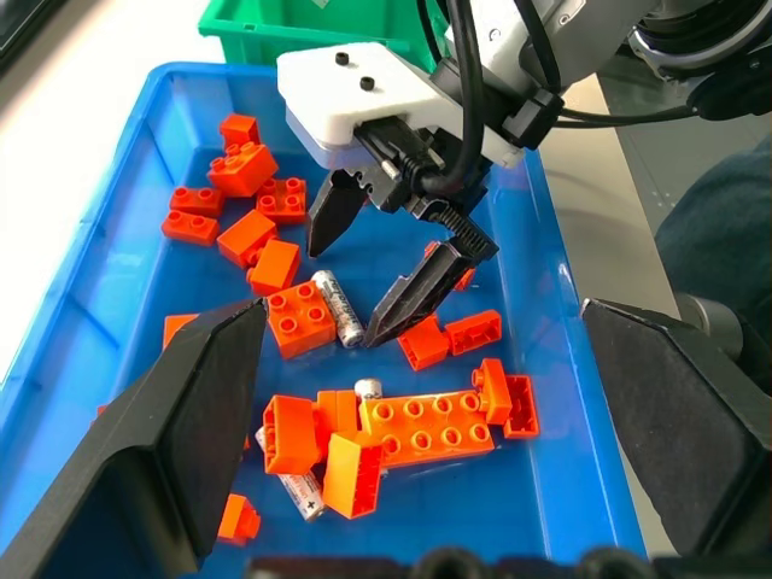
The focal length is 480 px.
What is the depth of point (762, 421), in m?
0.060
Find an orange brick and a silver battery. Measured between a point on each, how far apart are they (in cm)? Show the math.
Orange brick: at (302, 322), depth ≈ 22.9 cm
Silver battery: at (350, 328), depth ≈ 23.6 cm
Difference in the image plane ≈ 2.3 cm
Depth difference = 23.6 - 22.9 = 0.7 cm
Distance = sqrt(difference in the image plane^2 + depth difference^2) = sqrt(2.3^2 + 0.7^2) = 2.4 cm
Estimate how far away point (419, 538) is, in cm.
19.7
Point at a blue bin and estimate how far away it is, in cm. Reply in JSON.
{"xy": [548, 495], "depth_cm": 19.9}
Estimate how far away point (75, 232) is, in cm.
20.1
